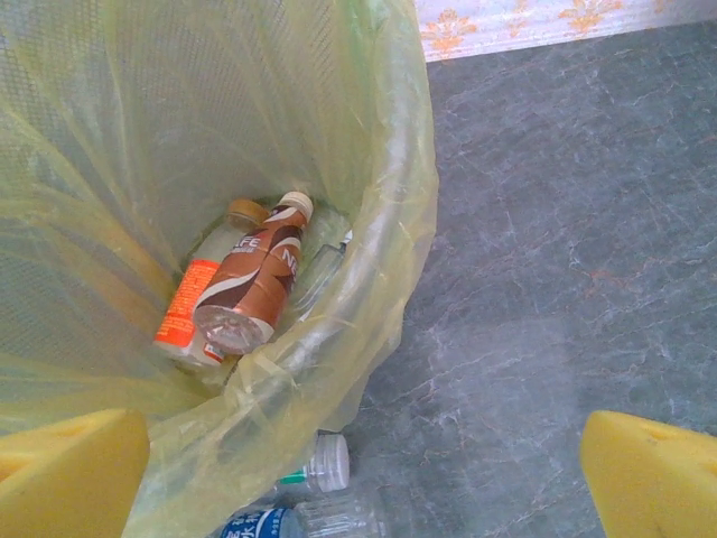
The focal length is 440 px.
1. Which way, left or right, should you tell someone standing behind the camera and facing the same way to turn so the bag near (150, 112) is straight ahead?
left
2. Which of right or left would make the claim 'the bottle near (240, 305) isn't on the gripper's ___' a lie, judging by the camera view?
left
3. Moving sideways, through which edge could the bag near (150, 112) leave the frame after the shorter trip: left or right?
left
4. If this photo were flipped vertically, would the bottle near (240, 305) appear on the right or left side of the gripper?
left
